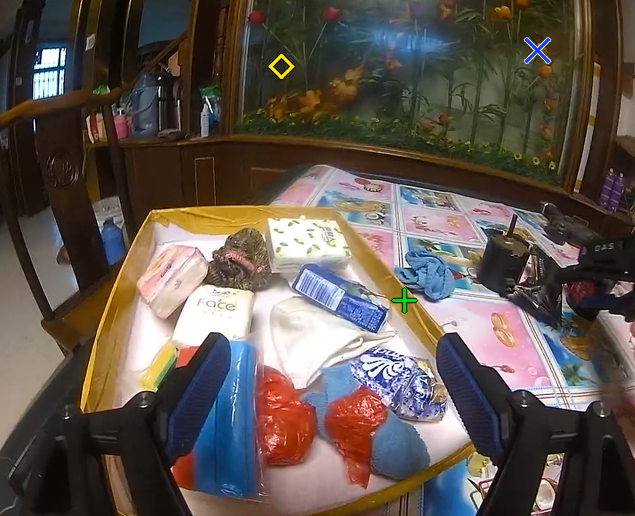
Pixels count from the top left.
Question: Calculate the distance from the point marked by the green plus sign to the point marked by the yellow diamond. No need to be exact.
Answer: 1444 millimetres.

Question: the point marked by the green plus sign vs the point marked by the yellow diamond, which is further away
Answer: The point marked by the yellow diamond.

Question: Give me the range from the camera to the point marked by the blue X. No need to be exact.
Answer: 929 millimetres.

